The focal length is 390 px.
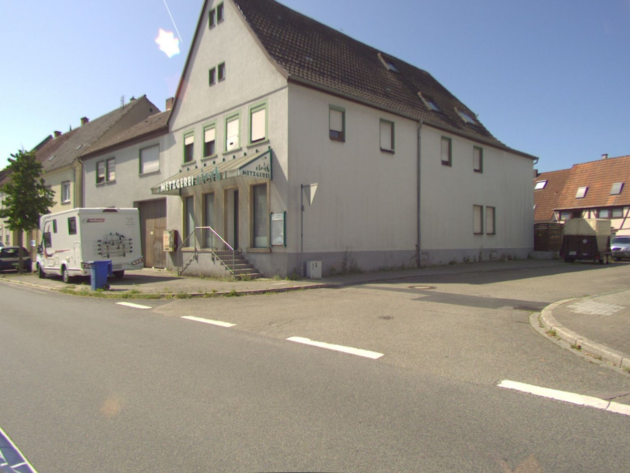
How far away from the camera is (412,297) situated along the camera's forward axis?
9886 millimetres

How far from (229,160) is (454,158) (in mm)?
11697

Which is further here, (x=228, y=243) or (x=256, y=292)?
(x=228, y=243)

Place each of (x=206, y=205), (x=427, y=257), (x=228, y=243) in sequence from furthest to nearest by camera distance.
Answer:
(x=427, y=257) > (x=206, y=205) > (x=228, y=243)

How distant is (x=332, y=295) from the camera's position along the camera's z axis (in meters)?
10.6

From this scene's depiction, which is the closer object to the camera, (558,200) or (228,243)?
(228,243)

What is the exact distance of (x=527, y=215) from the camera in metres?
26.3

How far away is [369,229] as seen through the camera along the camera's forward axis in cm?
1639

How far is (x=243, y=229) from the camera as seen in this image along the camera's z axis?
50.3 feet

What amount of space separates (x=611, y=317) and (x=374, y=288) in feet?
19.4

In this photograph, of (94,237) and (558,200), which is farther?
(558,200)

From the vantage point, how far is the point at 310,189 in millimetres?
13433

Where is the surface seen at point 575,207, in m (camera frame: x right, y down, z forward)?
(27.93, -3.03, 43.43)

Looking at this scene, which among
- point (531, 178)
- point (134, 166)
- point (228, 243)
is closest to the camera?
point (228, 243)

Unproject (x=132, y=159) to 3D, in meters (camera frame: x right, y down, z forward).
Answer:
(-10.36, -4.24, 21.78)

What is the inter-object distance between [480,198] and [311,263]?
1283 cm

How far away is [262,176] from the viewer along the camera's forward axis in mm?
13854

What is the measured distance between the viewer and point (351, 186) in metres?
15.8

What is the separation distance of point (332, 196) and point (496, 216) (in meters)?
13.0

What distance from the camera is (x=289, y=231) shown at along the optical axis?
540 inches

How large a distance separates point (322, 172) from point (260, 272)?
171 inches

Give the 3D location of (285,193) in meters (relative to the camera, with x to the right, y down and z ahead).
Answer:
(-1.05, -1.46, 13.76)

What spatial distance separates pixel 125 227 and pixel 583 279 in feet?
55.2
